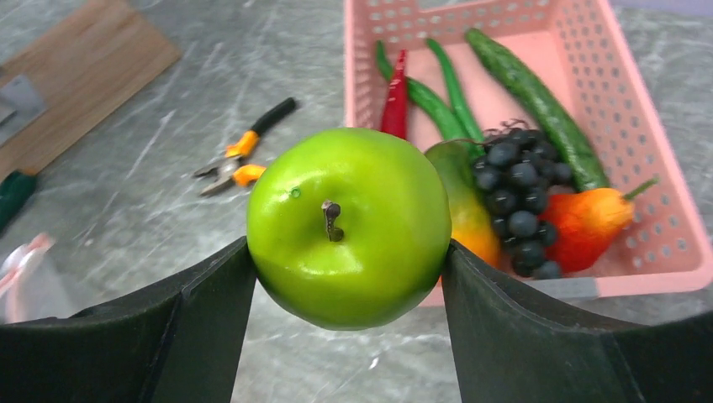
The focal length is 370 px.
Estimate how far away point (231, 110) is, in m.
0.423
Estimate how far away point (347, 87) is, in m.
0.295
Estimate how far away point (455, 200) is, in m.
0.269
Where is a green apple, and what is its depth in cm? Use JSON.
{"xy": [350, 216], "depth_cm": 11.7}
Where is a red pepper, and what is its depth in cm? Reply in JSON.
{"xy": [394, 115], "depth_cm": 34.2}
